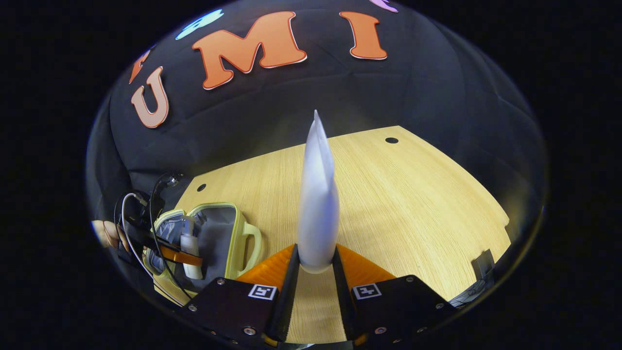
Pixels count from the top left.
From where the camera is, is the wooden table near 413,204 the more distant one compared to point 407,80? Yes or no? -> No
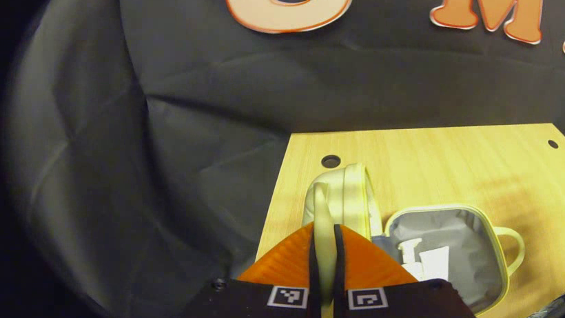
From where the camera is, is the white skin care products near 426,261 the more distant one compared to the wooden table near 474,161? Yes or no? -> No
